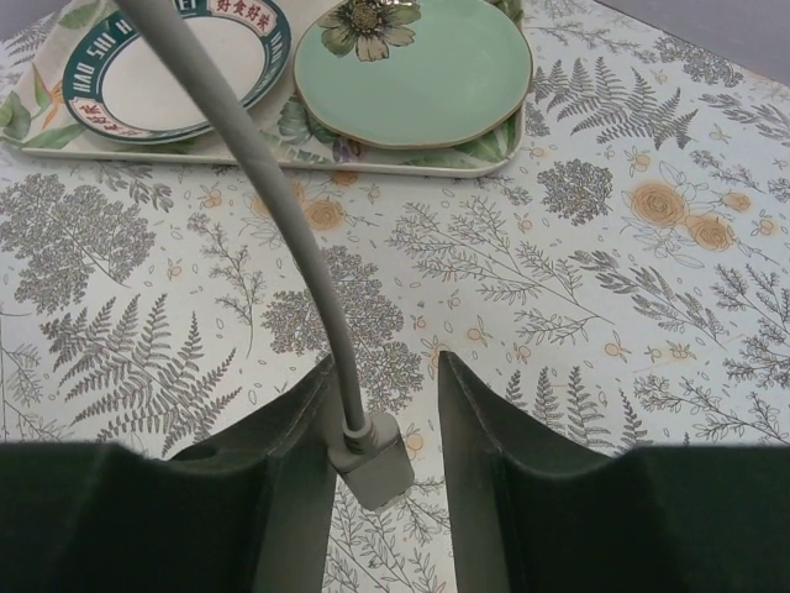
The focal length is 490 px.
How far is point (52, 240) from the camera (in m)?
0.37
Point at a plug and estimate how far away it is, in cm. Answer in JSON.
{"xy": [372, 462], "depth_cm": 12.2}
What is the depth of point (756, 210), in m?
0.35
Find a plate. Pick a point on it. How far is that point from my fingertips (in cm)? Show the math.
Where the fingertips would meet: pixel (390, 364), depth ~ 14.9 cm
Plate: pixel (396, 74), depth ~ 41.3 cm
Forward = object depth - fingertip depth = 41.3 - 14.9 = 26.4 cm
Right of the fingertips ~ 0.3 cm
Down from the fingertips ~ -21.3 cm
Straight-line distance = sqrt(forward**2 + right**2 + down**2) = sqrt(26.4**2 + 0.3**2 + (-21.3)**2) = 33.9 cm
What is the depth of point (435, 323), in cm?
32.6
